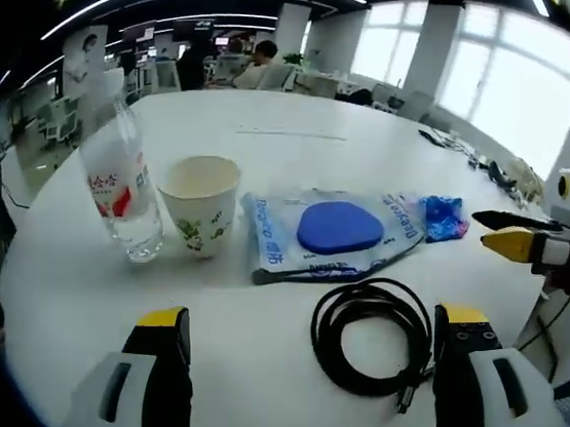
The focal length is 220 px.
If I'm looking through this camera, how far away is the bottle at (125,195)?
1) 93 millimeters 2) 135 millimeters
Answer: 2) 135 millimeters
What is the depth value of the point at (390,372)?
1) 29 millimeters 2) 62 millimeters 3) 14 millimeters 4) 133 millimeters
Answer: 4) 133 millimeters
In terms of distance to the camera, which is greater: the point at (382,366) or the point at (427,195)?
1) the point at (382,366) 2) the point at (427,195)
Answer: 2) the point at (427,195)
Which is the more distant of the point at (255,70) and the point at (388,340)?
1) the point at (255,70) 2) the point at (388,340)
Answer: 1) the point at (255,70)
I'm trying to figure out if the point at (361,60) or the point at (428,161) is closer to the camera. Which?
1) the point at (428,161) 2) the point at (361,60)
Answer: 1) the point at (428,161)
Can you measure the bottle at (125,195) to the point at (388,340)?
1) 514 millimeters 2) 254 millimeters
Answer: 2) 254 millimeters
